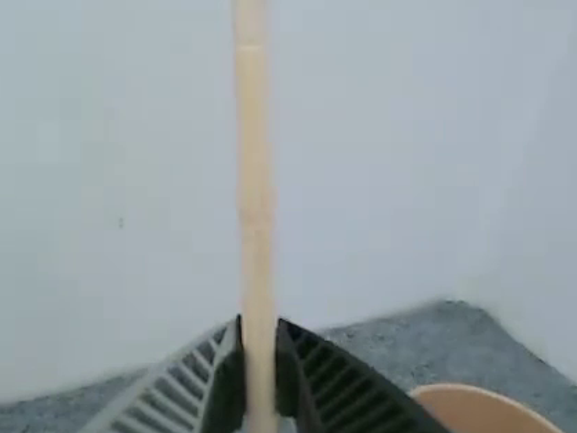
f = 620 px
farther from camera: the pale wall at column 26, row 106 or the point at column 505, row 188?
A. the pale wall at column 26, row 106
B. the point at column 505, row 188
B. the point at column 505, row 188

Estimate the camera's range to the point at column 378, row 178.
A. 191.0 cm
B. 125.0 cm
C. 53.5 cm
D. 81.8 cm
C. 53.5 cm

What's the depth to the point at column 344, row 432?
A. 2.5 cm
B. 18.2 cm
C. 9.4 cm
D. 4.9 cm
C. 9.4 cm

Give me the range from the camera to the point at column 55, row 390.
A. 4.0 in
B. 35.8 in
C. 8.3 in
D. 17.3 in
D. 17.3 in

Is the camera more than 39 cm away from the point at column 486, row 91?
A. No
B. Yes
B. Yes

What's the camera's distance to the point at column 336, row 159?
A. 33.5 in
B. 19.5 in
B. 19.5 in

